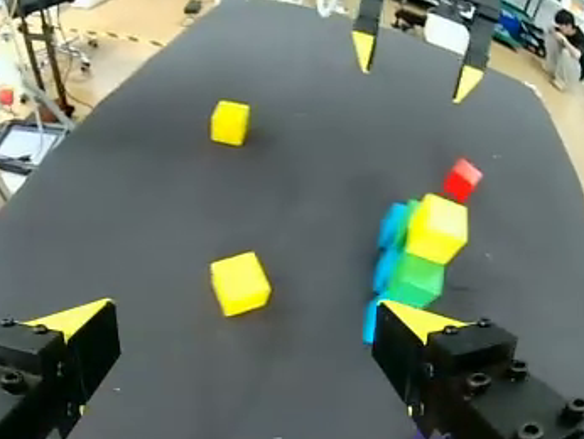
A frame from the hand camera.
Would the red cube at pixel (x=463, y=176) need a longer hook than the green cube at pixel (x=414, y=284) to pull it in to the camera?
yes

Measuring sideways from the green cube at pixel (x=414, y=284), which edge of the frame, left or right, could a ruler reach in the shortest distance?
right

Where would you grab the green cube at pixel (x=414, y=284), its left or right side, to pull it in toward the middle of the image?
left

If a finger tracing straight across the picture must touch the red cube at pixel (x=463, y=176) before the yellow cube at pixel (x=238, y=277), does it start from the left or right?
right

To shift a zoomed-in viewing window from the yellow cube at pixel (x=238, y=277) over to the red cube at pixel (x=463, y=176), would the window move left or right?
right

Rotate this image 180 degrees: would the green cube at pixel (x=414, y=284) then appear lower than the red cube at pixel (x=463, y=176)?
no

